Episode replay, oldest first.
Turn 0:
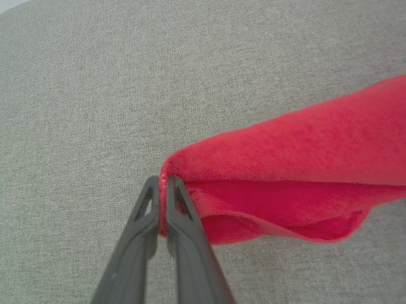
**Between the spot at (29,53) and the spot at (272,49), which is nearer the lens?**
The spot at (272,49)

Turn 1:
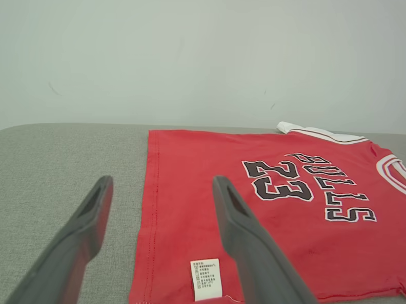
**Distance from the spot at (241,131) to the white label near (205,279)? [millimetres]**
Approx. 353 millimeters

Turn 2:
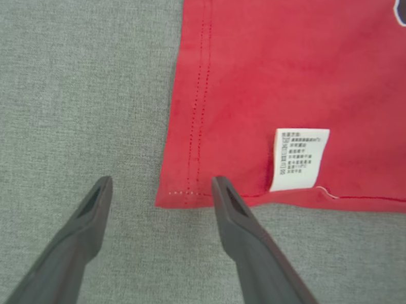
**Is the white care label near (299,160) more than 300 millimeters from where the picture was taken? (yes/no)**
No

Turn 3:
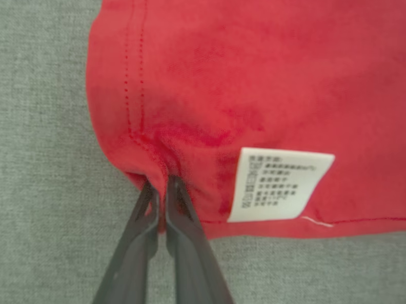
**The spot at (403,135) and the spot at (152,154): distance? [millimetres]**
Approx. 107 millimeters

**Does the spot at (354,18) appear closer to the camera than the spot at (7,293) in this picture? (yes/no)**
No

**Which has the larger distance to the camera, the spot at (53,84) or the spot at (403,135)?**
The spot at (403,135)

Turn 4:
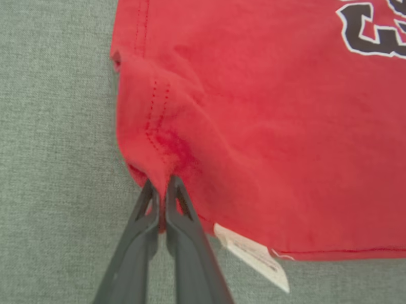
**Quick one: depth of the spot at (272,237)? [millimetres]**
Approx. 134 millimeters

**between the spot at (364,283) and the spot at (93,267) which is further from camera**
The spot at (364,283)

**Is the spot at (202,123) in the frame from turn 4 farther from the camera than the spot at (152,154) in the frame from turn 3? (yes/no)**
Yes

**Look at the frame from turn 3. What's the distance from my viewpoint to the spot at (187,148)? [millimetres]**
Approx. 96 millimeters

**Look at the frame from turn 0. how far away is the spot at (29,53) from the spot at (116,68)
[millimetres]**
Approx. 109 millimeters

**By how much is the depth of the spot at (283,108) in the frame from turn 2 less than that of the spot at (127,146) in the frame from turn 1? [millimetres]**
246 millimeters

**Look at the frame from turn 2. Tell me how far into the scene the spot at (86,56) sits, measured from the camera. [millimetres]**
Approx. 137 millimeters

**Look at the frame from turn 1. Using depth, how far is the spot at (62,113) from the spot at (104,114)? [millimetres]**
Approx. 110 millimeters

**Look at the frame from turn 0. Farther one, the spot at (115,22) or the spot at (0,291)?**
The spot at (115,22)

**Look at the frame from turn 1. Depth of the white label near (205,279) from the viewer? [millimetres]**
Approx. 215 millimeters

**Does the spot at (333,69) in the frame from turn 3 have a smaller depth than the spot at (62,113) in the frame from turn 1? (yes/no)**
Yes

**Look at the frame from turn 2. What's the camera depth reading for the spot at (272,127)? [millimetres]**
Approx. 145 millimeters

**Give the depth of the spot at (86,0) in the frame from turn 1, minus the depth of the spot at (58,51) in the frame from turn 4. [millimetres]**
374 millimeters

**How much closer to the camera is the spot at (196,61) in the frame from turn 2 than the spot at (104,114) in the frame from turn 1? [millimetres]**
485 millimeters

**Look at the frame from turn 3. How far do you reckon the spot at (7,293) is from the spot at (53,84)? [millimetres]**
Approx. 83 millimeters

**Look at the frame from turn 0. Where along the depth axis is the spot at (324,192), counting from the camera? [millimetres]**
Approx. 118 millimeters

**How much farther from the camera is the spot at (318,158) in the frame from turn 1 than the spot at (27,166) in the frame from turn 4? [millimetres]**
330 millimeters

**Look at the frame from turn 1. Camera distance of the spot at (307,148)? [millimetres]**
Approx. 461 millimeters

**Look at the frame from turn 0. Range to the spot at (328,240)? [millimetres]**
Approx. 118 millimeters

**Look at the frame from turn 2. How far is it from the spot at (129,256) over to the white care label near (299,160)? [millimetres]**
Approx. 97 millimeters

